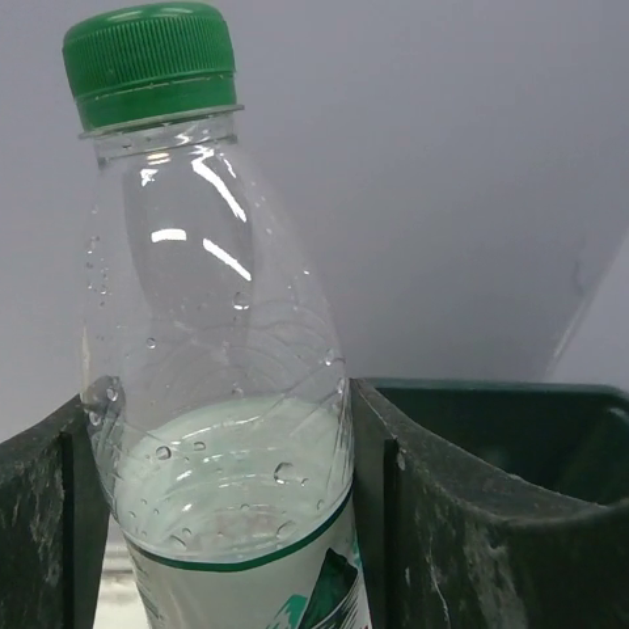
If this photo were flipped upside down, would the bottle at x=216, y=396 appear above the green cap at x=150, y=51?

yes

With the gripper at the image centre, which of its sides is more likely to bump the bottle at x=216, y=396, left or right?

left

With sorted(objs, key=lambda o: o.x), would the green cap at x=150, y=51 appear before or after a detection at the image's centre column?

before

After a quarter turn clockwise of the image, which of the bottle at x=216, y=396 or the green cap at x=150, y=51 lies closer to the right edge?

the green cap

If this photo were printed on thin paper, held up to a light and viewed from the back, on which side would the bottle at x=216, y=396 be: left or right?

right

